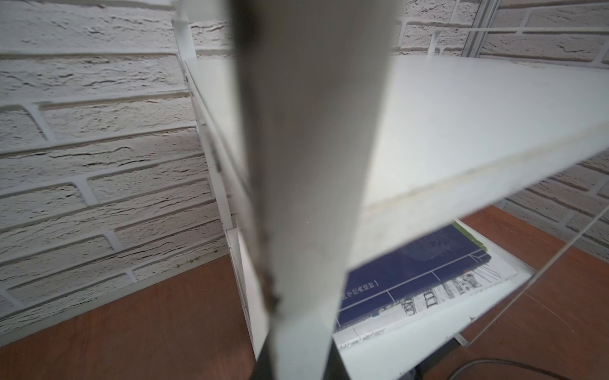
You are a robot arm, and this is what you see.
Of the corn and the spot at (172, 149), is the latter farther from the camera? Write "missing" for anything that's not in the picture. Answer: missing
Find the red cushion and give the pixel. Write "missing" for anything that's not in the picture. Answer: missing
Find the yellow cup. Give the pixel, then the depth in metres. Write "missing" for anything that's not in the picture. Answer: missing
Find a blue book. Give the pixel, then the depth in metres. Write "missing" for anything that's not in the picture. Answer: (411, 273), 0.20 m
